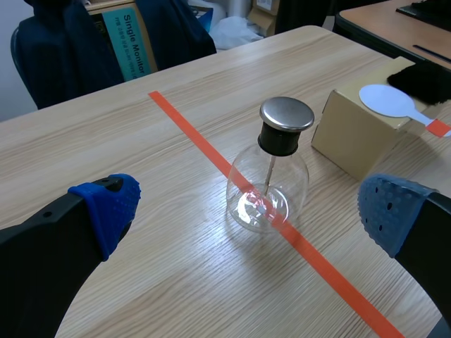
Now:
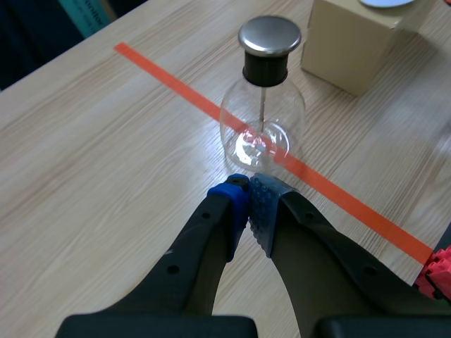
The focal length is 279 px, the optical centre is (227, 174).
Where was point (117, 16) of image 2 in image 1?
[158, 69]
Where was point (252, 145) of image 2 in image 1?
[254, 205]
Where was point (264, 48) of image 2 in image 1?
[280, 123]
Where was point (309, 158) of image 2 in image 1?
[305, 228]
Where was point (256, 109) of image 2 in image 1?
[264, 173]
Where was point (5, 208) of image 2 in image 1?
[6, 214]
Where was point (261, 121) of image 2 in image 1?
[266, 185]
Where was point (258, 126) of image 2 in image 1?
[263, 189]
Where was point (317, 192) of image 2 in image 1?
[307, 264]
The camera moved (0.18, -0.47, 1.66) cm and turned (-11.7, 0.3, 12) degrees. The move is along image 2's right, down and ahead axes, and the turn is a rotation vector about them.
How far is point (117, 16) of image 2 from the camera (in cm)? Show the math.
Same point in image 1: (158, 69)
Lens distortion: small
Corrected for the turn = (158, 69) rotated by (11.7, -0.3, -12) degrees = (121, 17)
Parallax in x = 121 - 117 = 4 px, too small to triangulate
Depth ≈ 55.1 cm
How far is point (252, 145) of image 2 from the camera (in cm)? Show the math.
Same point in image 1: (254, 205)
Lens distortion: small
Corrected for the turn = (254, 205) rotated by (11.7, -0.3, -12) degrees = (252, 142)
Parallax in y = 142 - 145 = -3 px, too small to triangulate
Depth ≈ 29.3 cm
